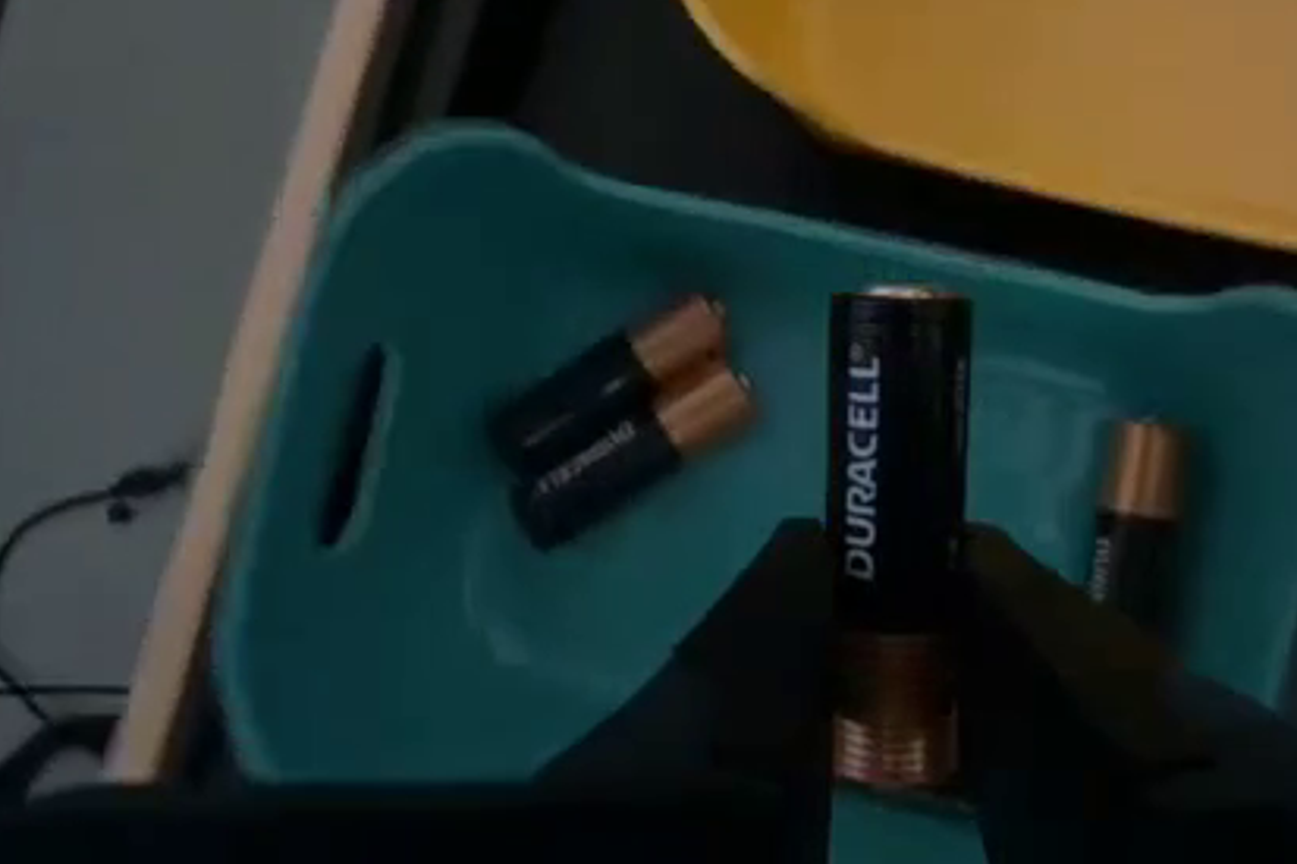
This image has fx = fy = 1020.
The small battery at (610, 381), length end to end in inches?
close to 1.9in
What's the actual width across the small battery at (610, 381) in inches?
The small battery at (610, 381): about 0.6in.
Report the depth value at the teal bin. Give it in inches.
I'd say 7.3in.
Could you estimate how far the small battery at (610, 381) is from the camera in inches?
7.4in or so.
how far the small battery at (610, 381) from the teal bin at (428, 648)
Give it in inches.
~2.3in
